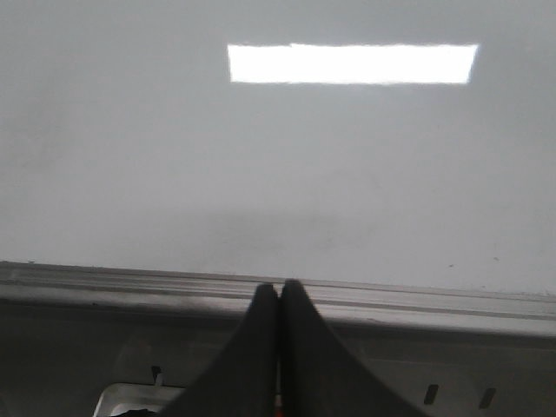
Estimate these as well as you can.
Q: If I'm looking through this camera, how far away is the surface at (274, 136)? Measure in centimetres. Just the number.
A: 22.2
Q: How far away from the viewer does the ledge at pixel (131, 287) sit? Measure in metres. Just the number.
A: 0.210
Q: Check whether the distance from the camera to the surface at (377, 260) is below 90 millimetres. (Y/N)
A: N
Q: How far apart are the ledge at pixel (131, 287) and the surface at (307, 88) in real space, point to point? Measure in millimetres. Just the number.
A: 135
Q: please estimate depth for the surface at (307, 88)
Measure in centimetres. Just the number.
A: 22.5
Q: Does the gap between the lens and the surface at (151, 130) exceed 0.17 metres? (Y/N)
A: Y
